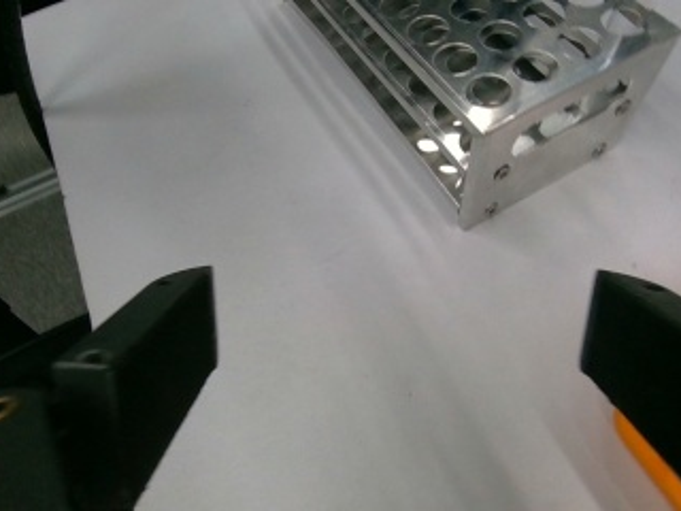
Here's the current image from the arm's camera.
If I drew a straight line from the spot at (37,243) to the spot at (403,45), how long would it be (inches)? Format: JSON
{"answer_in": 47.3}
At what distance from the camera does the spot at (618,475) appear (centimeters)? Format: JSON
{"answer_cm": 18.2}
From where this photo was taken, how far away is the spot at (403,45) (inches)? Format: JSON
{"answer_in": 8.1}
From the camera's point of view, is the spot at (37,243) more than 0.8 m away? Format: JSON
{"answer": true}
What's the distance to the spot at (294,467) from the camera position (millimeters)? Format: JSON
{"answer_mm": 202}
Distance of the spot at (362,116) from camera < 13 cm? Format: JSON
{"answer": false}
